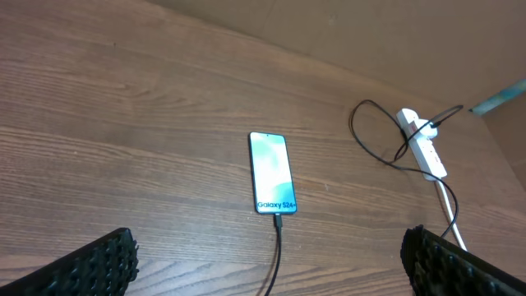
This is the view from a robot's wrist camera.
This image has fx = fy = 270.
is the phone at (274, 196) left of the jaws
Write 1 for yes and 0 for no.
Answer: 0
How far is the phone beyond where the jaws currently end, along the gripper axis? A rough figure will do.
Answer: 12in
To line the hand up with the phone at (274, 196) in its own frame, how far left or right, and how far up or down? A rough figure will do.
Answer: 1in right, then 8in down
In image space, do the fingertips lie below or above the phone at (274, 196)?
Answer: below
